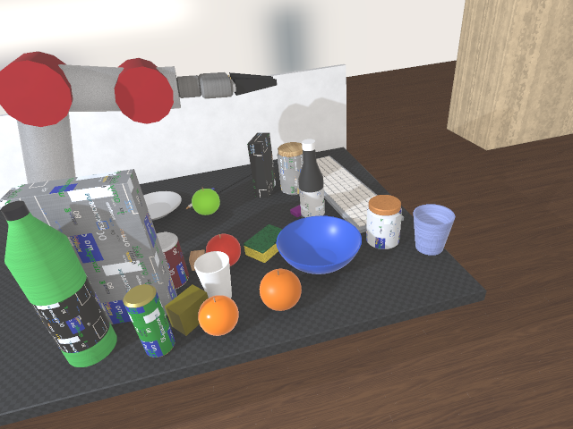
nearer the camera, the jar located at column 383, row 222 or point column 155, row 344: point column 155, row 344
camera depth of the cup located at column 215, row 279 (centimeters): 72
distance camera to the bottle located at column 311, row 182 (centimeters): 88
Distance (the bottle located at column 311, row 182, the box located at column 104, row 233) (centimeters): 45
